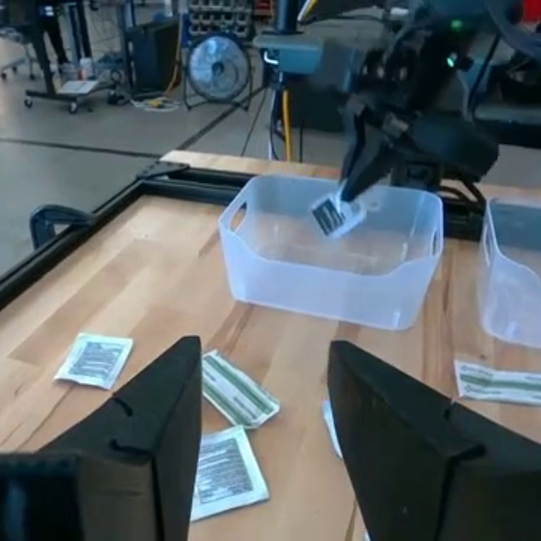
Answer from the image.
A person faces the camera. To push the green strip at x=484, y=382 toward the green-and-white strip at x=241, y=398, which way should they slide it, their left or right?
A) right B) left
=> A)
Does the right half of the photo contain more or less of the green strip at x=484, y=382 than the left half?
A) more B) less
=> A)
